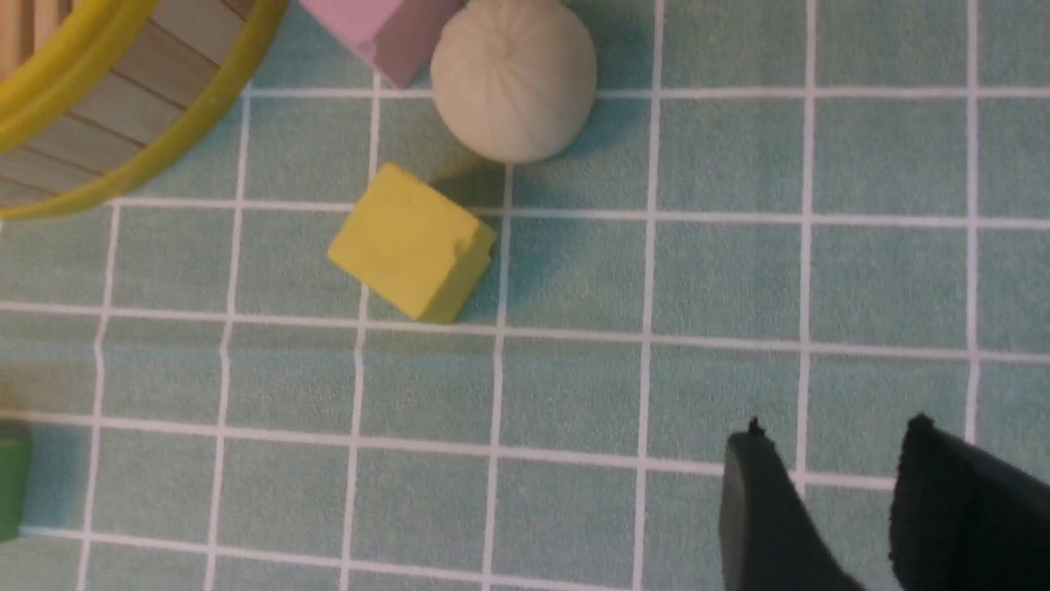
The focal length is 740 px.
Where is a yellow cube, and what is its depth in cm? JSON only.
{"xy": [413, 243], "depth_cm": 22.0}
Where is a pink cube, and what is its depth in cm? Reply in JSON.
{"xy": [388, 29], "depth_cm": 23.1}
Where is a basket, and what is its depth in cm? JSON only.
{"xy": [129, 76], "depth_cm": 23.2}
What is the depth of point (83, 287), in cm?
27.7
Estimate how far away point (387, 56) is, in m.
0.241
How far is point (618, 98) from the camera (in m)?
0.250
